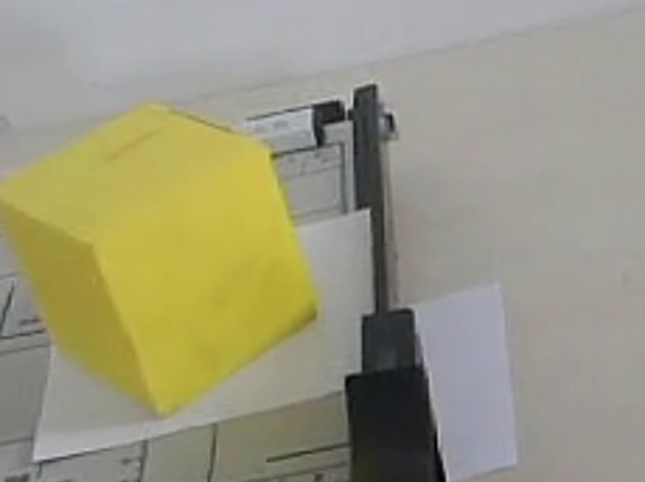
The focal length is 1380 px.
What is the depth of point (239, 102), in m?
0.654
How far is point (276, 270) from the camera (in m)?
0.403
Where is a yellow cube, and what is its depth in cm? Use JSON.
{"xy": [150, 231], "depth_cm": 37.1}
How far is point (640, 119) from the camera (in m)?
0.562
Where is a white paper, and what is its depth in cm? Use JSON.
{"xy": [88, 416], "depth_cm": 40.2}
